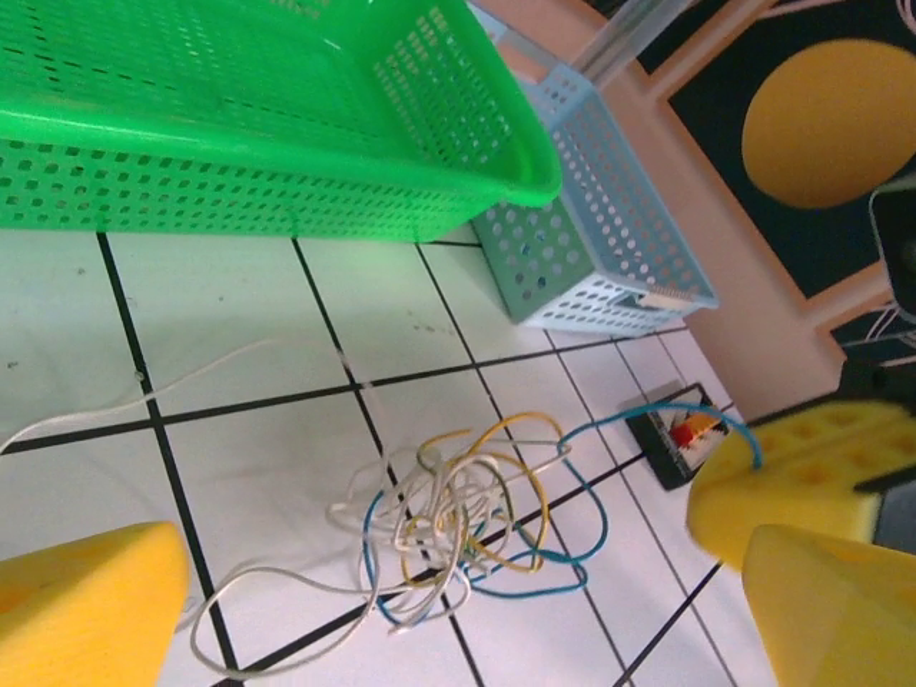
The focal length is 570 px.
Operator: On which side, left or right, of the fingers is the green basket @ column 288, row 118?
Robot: left
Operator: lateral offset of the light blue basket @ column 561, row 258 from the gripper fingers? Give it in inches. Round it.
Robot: right 3 inches
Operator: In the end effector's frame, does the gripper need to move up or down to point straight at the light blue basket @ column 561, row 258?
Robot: down
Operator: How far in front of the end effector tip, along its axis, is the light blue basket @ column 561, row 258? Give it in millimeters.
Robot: 306 millimeters
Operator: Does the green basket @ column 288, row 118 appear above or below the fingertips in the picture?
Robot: above
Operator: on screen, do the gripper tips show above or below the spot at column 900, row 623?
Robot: above
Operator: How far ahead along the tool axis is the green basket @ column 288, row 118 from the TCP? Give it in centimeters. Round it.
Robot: 33 centimeters
